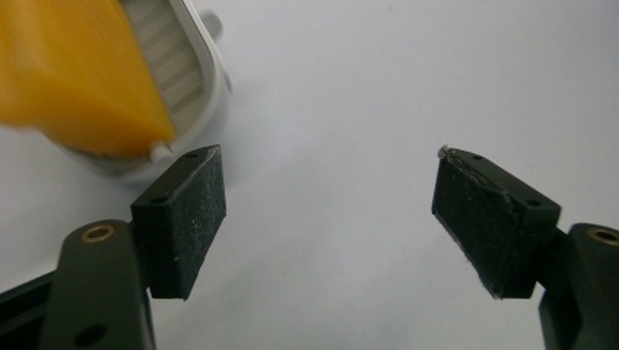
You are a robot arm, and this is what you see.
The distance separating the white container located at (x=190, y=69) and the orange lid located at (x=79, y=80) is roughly 7.7 cm.
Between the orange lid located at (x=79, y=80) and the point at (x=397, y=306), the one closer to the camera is the orange lid located at (x=79, y=80).
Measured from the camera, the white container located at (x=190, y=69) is 17.7 cm away.
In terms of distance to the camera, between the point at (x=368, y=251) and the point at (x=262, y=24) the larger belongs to the point at (x=262, y=24).
